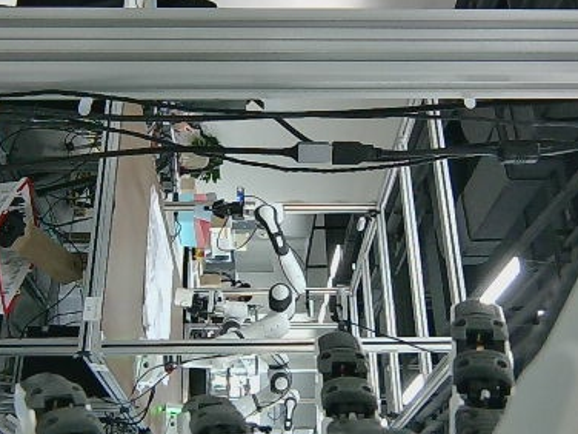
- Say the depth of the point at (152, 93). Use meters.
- 0.495m.
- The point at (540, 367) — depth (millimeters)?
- 82mm.
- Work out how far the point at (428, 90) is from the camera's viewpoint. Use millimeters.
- 506mm.
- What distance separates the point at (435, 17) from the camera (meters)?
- 0.507m.
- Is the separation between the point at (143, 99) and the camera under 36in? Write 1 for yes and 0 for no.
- 1
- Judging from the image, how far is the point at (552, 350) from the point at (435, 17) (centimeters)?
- 45.9cm.
